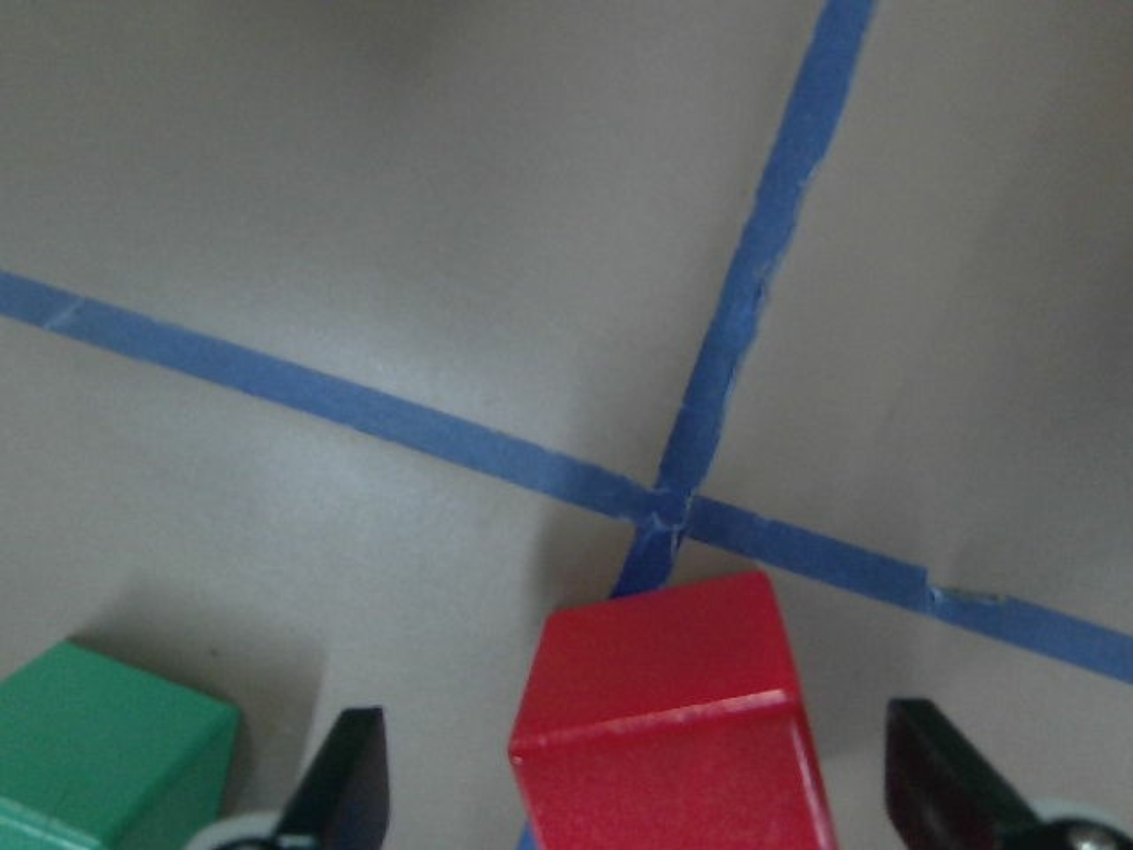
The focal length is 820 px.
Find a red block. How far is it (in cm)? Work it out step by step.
Pixel: (662, 735)
Edge pixels: (515, 768), (802, 708)
Apparent size = sqrt((802 - 515)**2 + (768 - 708)**2) = 293 px
Actual size ~ 4.8 cm
Distance from the camera = focal length * actual size / apparent size = 820 * 4.8 / 293 = 13.4 cm
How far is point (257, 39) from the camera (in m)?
0.162
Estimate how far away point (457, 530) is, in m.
0.180
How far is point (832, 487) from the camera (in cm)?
16.7
